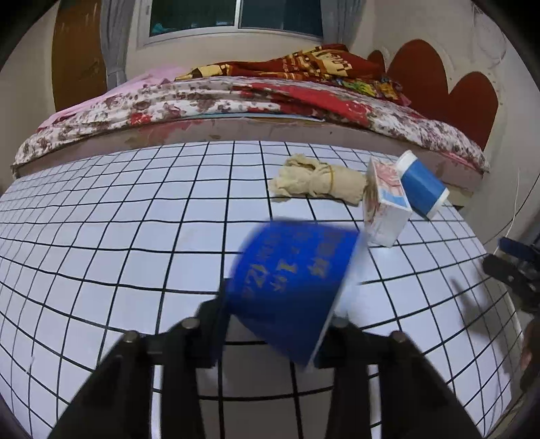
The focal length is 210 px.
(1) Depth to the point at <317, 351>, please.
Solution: 6.9 cm
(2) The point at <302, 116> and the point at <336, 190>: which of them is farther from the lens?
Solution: the point at <302, 116>
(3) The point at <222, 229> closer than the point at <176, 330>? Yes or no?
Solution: no
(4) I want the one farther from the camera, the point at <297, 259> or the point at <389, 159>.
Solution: the point at <389, 159>
